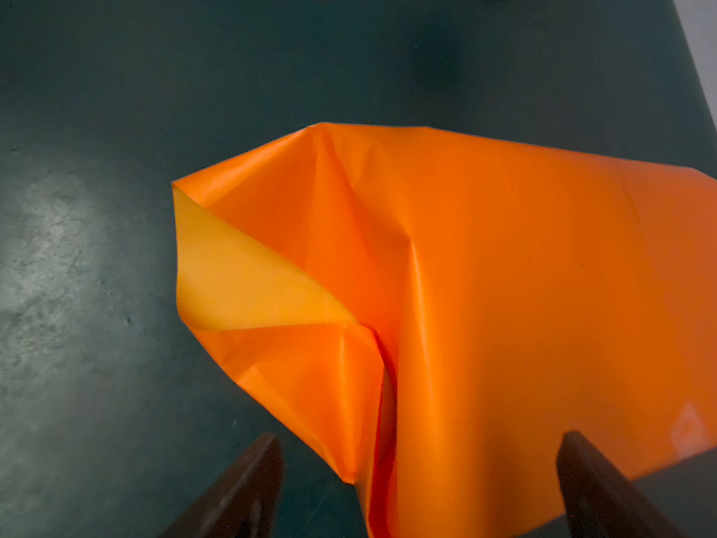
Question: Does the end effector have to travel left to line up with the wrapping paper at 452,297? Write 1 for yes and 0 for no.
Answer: 0

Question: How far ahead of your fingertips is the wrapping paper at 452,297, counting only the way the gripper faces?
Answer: 1.7 inches

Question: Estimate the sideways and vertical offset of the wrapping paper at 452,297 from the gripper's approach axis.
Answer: 0.6 inches to the right, 0.9 inches up

